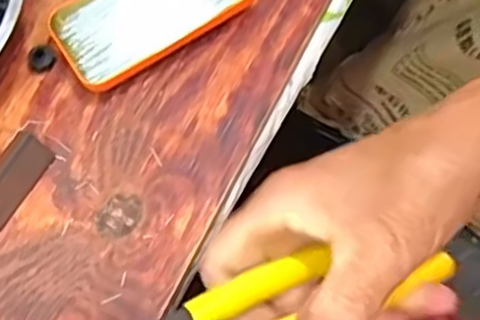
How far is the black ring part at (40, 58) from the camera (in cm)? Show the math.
Edge pixels: (42, 44), (42, 74)
True size ≈ 2.2 cm
Size in pixels = 74 - 44 = 30 px
Focal length ≈ 670 px
Distance = focal length · true size / size in pixels = 670 · 2.2 / 30 = 49.1 cm
